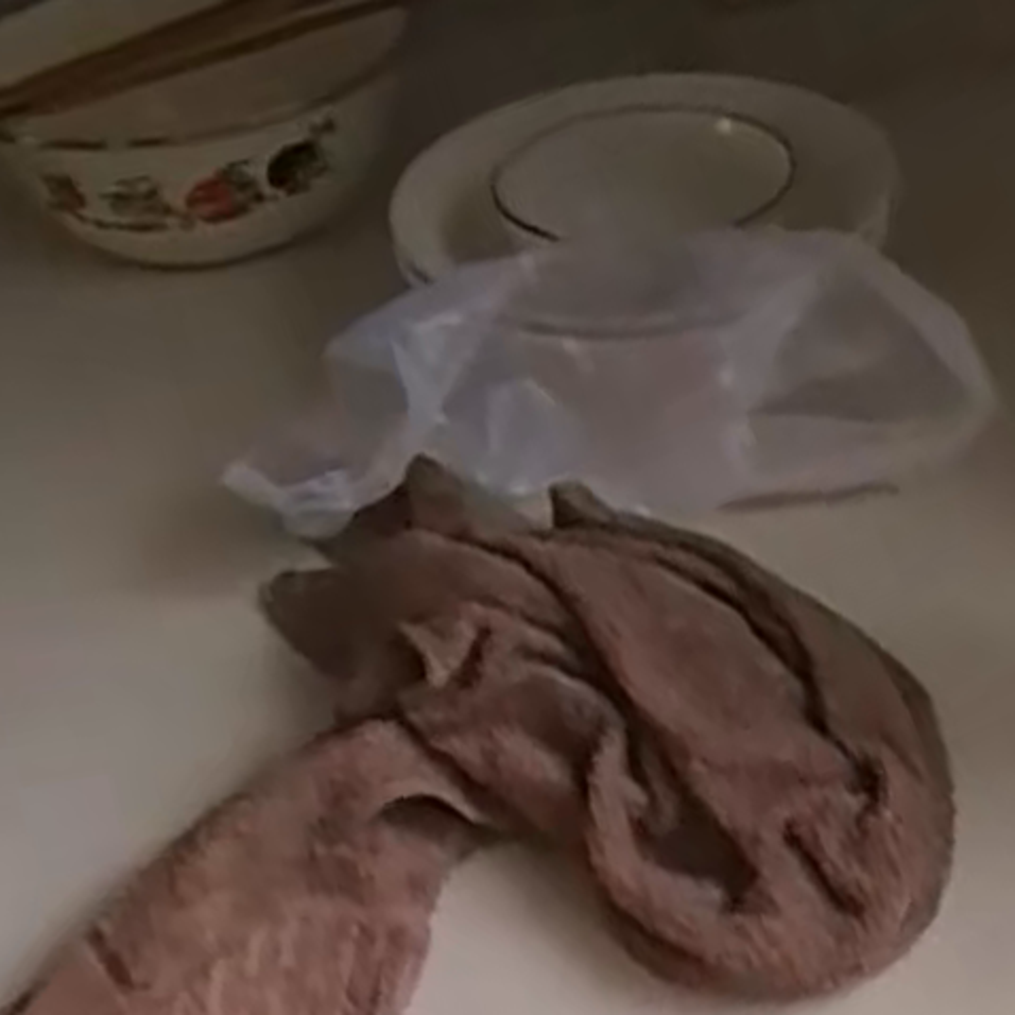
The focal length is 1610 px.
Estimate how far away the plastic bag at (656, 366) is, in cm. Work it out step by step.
Edges: (228, 468), (996, 400)
Physical size ≈ 26.4 cm
Size in pixels = sqrt((996 - 228)^2 + (468 - 400)^2) = 771 px
Depth = focal length * physical size / size in pixels = 1610 * 26.4 / 771 = 55.1 cm
